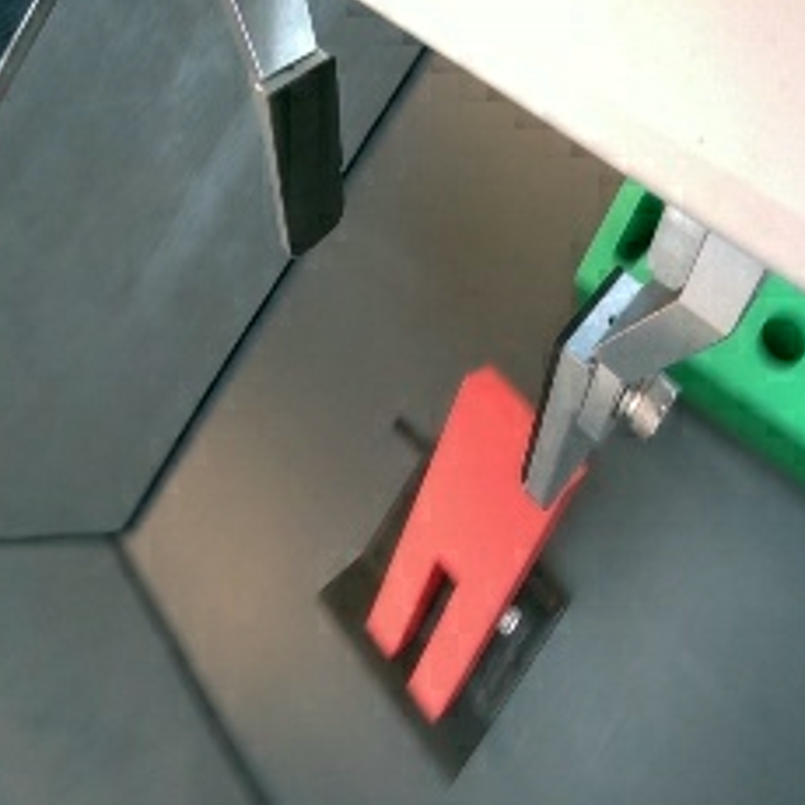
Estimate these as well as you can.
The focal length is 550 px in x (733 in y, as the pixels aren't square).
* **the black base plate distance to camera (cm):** 36.3
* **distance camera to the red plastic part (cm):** 27.9
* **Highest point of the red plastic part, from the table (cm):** 11.3
